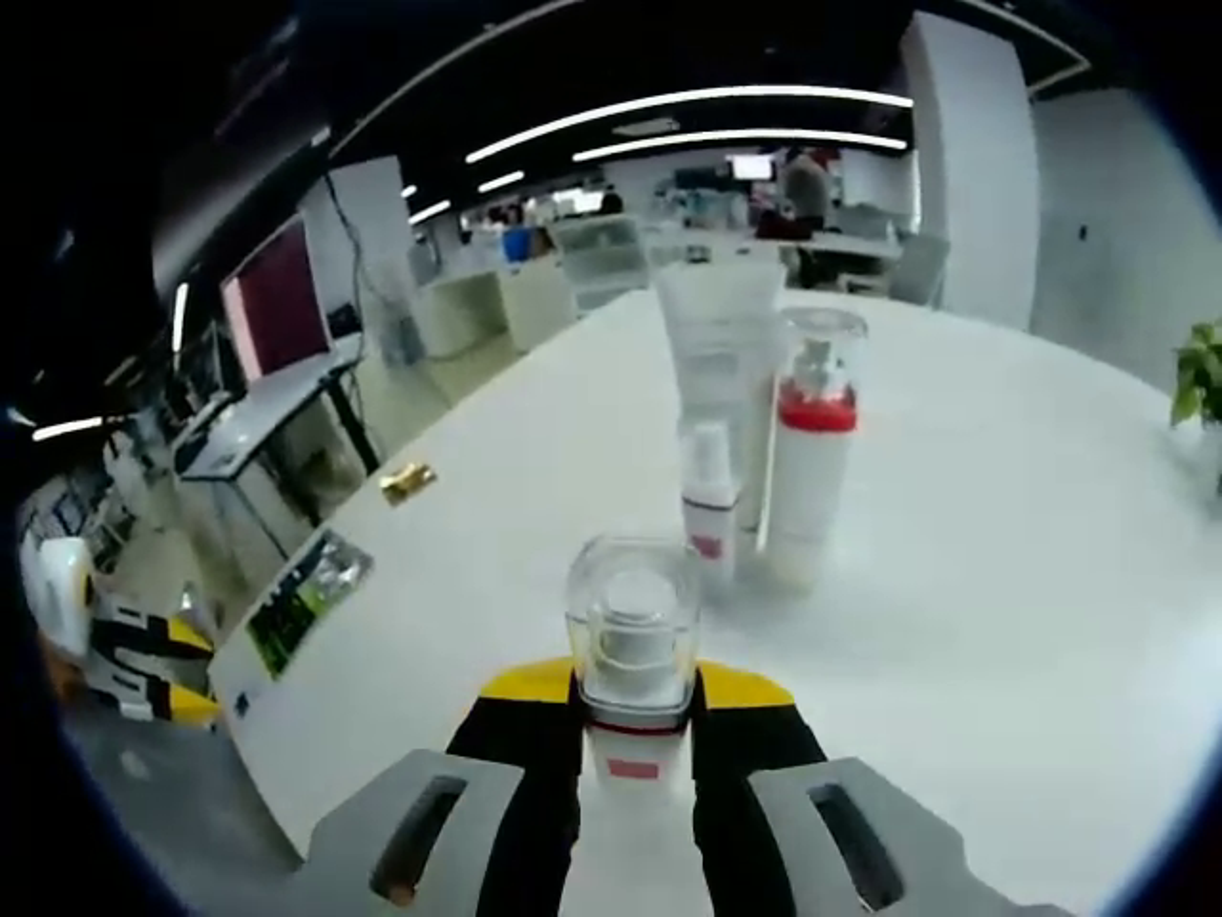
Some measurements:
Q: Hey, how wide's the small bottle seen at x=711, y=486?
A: Just about 0.025 m.
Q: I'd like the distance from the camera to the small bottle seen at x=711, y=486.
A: Close to 0.188 m.
